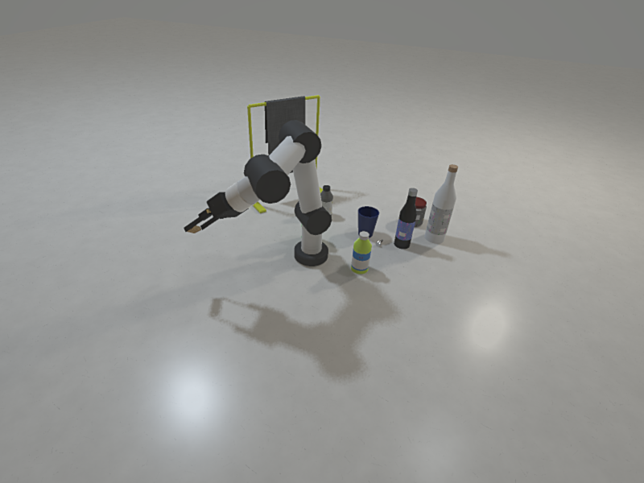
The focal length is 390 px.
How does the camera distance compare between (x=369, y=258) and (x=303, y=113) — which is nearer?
(x=369, y=258)

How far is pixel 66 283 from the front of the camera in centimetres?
120.2

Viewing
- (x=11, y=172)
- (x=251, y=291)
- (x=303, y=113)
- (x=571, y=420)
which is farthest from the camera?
(x=11, y=172)

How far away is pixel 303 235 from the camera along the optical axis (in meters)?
1.29

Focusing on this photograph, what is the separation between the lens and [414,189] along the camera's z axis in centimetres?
132.6

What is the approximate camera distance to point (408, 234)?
4.584 feet

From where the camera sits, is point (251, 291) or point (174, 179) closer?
point (251, 291)

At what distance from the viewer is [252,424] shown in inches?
34.28

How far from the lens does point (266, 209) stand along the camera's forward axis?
158.9 cm

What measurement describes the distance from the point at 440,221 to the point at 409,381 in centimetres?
64.4

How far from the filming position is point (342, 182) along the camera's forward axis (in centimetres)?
184.3

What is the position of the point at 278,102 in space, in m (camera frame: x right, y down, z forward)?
(-0.164, -0.518, 1.449)

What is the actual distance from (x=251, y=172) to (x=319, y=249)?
45.1cm

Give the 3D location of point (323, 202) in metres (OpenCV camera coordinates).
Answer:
(0.005, -0.154, 1.531)

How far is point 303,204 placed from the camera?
1.21 meters

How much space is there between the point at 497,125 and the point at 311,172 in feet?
6.58

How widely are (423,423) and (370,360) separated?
20.1 cm
